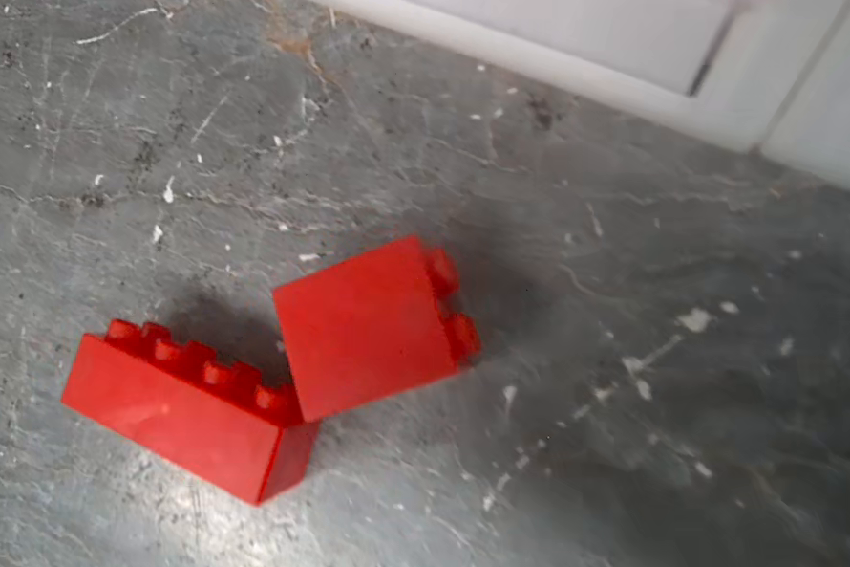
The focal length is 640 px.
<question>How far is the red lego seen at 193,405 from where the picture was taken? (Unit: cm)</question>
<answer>16.1 centimeters</answer>
